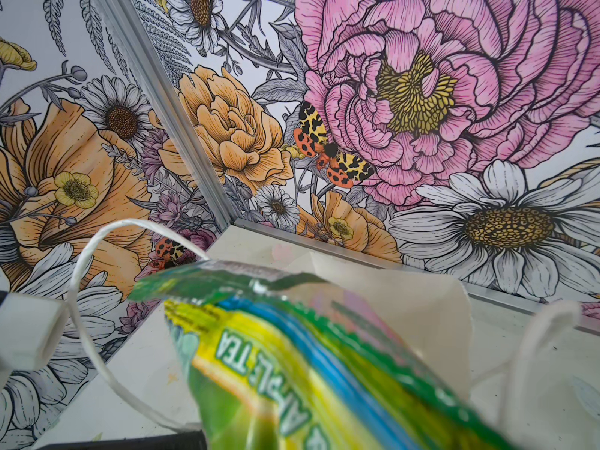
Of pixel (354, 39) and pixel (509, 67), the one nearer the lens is pixel (509, 67).
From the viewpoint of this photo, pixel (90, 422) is 42.6 cm away.
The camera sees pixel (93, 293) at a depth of 51.3 cm.
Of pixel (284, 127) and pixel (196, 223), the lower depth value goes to pixel (284, 127).
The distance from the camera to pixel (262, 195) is 62.9 cm.
